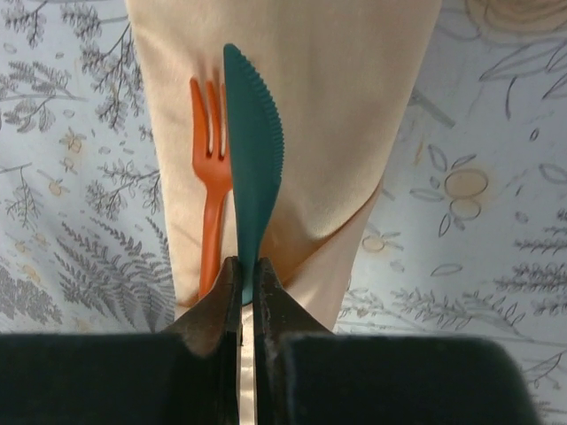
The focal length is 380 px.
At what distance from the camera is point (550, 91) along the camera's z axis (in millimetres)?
113

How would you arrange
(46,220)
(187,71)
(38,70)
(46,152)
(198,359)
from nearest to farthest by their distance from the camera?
(198,359), (187,71), (38,70), (46,152), (46,220)

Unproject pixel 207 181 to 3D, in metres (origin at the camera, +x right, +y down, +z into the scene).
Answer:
(-0.030, -0.012, 0.151)

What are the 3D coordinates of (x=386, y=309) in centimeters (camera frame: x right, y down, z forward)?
(4.6, 4.4, 17.8)

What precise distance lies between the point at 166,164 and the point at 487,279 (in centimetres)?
13.6

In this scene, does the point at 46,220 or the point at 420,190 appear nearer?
the point at 420,190

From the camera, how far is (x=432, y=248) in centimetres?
15.3

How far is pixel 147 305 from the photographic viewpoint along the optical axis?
0.245 m

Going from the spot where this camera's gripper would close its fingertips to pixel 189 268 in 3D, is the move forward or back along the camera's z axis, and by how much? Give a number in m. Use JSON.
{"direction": "forward", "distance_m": 0.040}

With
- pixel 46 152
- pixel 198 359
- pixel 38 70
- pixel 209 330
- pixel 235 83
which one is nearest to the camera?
pixel 198 359

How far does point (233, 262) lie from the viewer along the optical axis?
5.21 inches

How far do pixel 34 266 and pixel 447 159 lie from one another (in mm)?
283

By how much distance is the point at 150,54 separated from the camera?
0.137 meters

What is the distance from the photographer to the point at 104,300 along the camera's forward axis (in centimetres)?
26.2

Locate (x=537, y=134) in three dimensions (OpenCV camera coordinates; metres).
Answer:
(0.075, -0.023, 0.120)

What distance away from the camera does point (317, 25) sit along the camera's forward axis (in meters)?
0.118

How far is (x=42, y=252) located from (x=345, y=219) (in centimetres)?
22.0

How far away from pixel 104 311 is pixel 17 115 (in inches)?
5.89

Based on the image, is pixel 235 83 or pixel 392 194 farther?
pixel 392 194

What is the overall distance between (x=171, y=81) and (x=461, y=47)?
96 mm

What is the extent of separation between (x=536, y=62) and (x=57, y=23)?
169 mm

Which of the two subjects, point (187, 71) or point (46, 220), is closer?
point (187, 71)

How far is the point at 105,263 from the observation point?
0.771 ft

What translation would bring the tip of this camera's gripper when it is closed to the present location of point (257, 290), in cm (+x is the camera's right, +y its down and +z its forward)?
(0.6, 0.2, -4.3)

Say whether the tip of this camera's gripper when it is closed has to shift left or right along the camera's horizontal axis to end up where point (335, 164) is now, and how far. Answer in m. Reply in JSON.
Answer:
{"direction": "right", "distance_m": 0.032}

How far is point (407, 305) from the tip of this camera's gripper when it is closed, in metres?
0.075

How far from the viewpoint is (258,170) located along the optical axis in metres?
0.116
